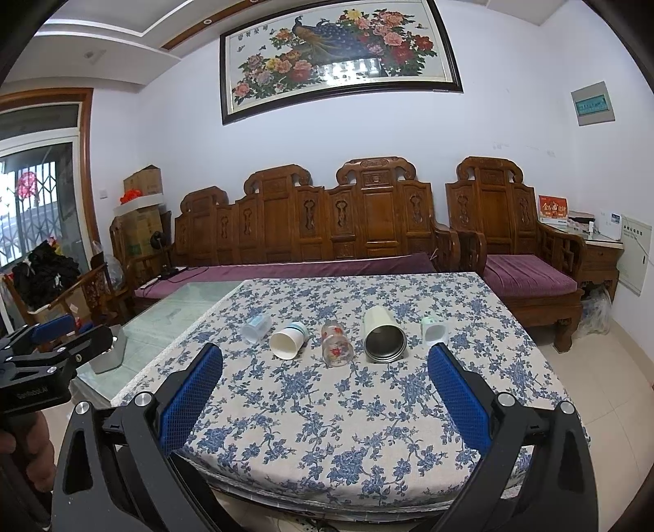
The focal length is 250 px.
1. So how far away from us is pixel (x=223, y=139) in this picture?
That's 1.69 meters.
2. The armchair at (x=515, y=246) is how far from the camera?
The depth is 1.32 meters.
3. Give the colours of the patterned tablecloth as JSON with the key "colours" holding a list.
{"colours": ["blue", "white"]}
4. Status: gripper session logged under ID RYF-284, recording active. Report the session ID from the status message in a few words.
RYF-284
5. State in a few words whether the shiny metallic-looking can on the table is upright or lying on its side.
Lying on its side
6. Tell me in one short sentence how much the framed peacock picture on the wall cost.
The photo can't show what the picture cost.
